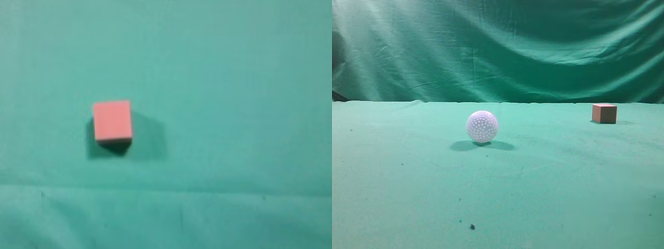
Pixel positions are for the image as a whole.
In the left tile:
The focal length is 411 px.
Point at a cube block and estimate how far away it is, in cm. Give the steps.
Location: (112, 120)
Endpoints: (111, 102), (114, 142)
Size in pixels = sqrt((114 - 111)^2 + (142 - 102)^2) = 40 px
Actual size ≈ 3.3 cm
Distance = focal length * actual size / size in pixels = 411 * 3.3 / 40 = 33.9 cm
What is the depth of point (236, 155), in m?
0.363
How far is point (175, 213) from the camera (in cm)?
35.9
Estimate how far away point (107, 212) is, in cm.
36.1
